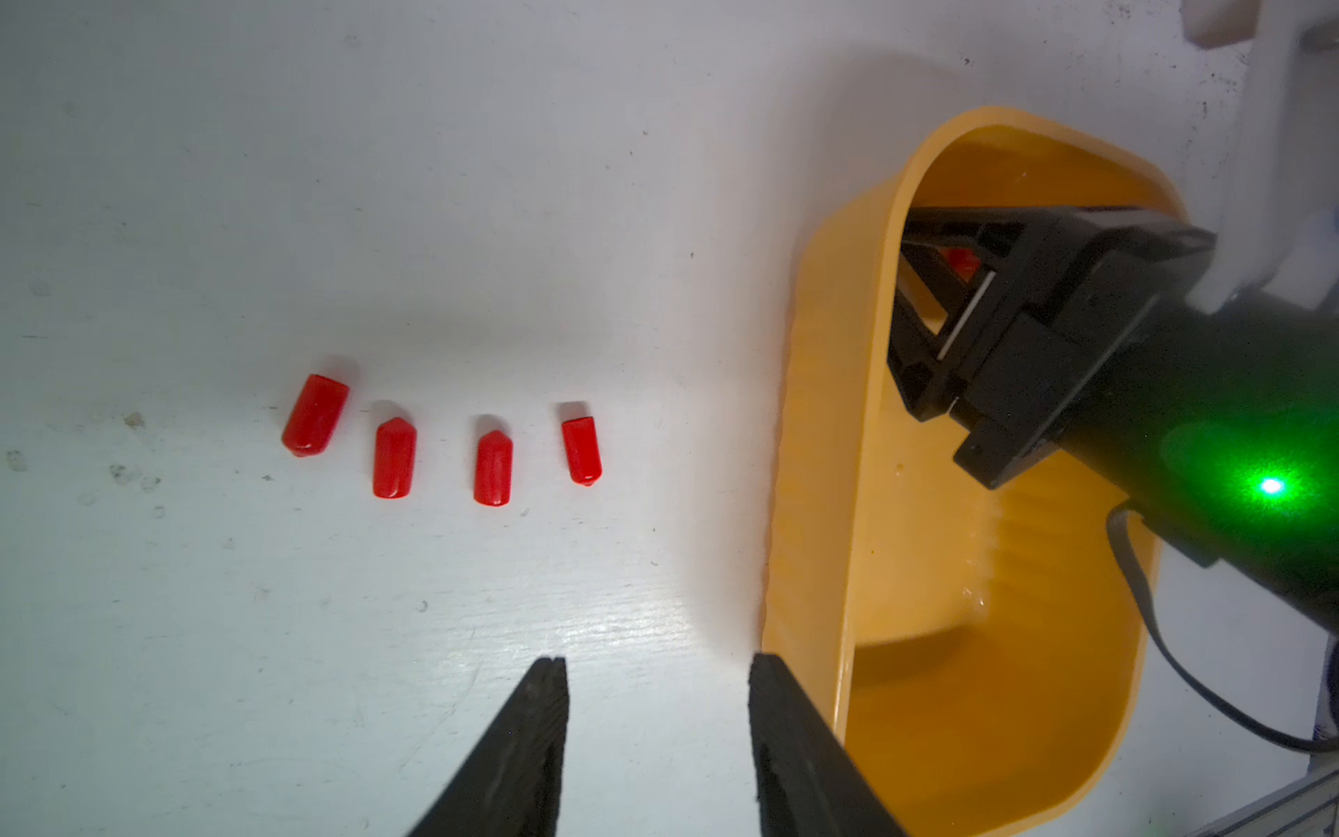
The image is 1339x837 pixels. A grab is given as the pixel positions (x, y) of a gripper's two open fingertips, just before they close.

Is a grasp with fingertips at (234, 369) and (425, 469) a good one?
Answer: No

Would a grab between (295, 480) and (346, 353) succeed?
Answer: Yes

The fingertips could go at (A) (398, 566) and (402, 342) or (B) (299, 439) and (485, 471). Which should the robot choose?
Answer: A

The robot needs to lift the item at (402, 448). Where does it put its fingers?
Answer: [[382, 542], [409, 368]]

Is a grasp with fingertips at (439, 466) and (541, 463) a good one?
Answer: Yes

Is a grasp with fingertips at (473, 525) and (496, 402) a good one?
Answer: Yes

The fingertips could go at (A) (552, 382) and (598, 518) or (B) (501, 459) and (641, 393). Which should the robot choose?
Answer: A

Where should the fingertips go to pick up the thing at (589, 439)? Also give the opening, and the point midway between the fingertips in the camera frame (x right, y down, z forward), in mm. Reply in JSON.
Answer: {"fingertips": [[550, 407], [612, 486]], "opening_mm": 38, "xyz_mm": [-30, 12, 178]}

